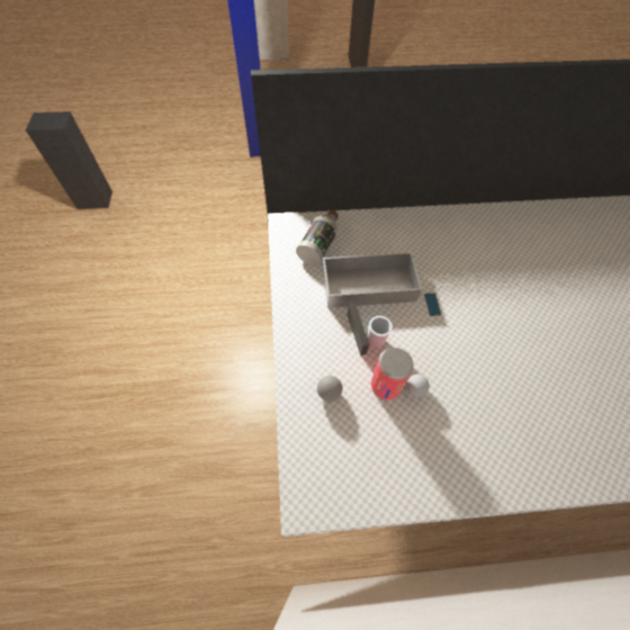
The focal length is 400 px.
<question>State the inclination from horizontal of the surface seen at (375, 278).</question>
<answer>0 deg</answer>
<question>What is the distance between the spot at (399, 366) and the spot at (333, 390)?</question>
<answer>14.3 cm</answer>
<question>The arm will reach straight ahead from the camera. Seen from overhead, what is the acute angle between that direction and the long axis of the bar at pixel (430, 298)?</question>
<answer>6 deg</answer>
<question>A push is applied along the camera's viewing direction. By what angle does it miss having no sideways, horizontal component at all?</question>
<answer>31 deg</answer>
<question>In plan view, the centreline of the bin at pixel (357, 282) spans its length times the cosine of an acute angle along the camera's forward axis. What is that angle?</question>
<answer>83 deg</answer>
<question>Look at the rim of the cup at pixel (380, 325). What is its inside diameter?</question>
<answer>4.2 cm</answer>
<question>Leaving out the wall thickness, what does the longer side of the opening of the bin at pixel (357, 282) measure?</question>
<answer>21.3 cm</answer>
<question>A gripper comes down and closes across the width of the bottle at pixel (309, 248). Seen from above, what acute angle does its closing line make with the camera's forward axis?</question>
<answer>65 deg</answer>
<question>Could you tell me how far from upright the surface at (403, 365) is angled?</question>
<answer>90 deg</answer>
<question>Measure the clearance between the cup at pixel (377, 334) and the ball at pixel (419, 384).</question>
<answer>9.4 cm</answer>
